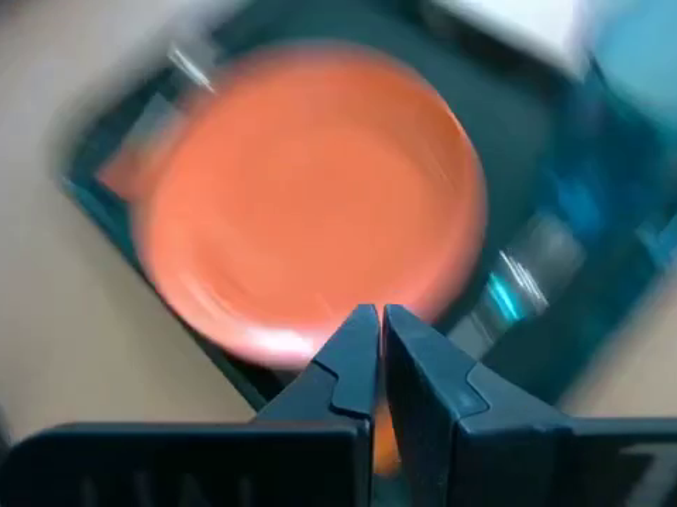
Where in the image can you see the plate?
[318,211]

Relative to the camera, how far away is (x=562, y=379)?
29.0 centimetres

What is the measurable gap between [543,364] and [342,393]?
27.2cm

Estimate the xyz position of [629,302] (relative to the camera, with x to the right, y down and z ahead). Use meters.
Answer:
(0.189, 0.032, 0.293)

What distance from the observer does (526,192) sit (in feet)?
1.126

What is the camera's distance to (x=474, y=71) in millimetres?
401

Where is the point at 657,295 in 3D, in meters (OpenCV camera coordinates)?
(0.213, 0.028, 0.300)

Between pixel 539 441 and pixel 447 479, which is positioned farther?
pixel 447 479

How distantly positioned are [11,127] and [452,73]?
452 mm

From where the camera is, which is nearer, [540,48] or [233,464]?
[233,464]

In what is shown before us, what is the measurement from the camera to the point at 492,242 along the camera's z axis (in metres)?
0.334

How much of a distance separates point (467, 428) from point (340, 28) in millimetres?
458

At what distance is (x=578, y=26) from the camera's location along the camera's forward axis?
394 mm

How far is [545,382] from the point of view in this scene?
11.48 inches

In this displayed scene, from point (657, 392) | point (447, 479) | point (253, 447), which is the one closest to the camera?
point (253, 447)

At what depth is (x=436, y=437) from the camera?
6.8cm

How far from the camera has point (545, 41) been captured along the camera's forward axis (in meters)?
0.397

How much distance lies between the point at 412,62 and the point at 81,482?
44.2cm
